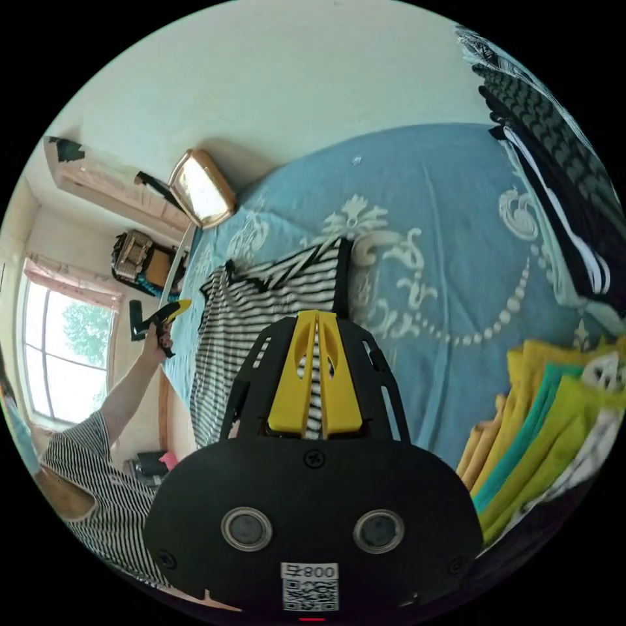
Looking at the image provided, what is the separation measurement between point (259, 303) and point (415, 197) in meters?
0.395

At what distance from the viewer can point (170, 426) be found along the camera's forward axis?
8.225ft

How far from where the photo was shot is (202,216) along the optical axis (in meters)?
0.811

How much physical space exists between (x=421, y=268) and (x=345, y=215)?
194 mm

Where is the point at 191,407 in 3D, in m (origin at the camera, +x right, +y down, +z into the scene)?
(-0.460, 0.326, 0.541)

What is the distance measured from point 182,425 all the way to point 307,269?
3.312 metres

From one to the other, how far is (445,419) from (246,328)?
43.5 cm

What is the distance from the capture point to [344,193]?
352 millimetres

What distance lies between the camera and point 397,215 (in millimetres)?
274

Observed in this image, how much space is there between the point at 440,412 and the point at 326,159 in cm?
64.5

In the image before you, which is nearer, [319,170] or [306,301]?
[306,301]

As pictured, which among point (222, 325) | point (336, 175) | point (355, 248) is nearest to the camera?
point (355, 248)

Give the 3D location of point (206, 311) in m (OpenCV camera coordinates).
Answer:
(-0.381, -0.027, 0.574)

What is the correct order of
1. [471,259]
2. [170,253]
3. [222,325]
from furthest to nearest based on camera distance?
1. [170,253]
2. [222,325]
3. [471,259]

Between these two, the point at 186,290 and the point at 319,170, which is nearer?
the point at 319,170

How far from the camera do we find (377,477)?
39 millimetres

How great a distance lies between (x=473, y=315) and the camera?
0.609ft

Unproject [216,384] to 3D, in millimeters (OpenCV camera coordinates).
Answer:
(-291, 190, 470)

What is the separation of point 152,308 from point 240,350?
3095 mm

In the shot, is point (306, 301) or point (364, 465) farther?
point (306, 301)

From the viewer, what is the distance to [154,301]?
2.286 meters

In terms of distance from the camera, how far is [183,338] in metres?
0.734

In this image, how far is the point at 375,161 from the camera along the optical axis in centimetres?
31.9
